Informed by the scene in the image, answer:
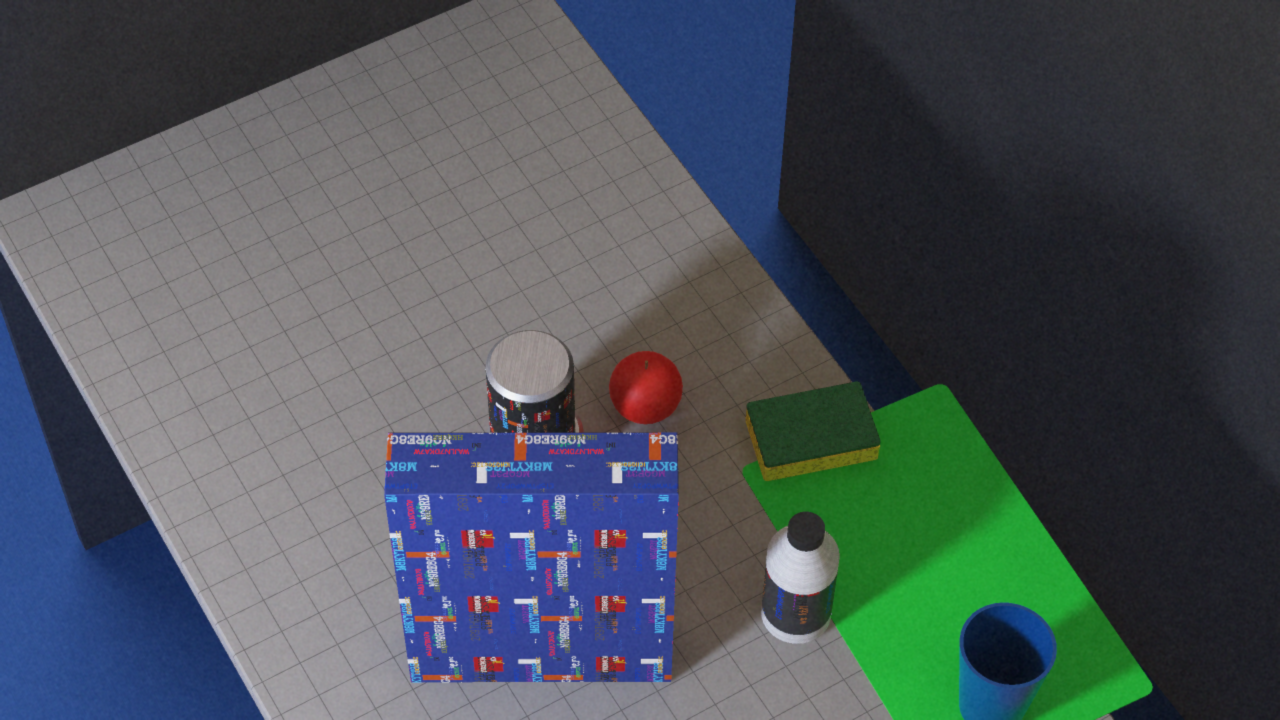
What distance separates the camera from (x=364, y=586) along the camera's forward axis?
2131 millimetres

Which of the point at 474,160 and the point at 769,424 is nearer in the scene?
the point at 769,424

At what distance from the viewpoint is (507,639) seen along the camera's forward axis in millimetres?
2018

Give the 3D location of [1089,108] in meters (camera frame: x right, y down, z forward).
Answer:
(0.428, -0.239, 2.376)

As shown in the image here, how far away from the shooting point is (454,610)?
1.979 meters

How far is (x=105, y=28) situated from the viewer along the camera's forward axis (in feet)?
7.464

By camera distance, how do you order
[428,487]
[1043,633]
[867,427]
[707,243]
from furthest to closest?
[707,243] → [867,427] → [1043,633] → [428,487]

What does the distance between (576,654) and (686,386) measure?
318 millimetres

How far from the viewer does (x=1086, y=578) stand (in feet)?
9.278

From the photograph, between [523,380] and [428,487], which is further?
[523,380]

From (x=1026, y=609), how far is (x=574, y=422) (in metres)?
0.423

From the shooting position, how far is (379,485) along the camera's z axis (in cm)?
218.9

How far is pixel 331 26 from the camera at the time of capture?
243.6 cm

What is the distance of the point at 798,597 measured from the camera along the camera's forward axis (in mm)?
2037

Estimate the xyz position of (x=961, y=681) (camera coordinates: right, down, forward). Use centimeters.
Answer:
(26.0, 26.0, 201.6)

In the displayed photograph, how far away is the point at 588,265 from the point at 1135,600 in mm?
803

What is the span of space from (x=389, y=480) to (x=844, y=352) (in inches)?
50.32
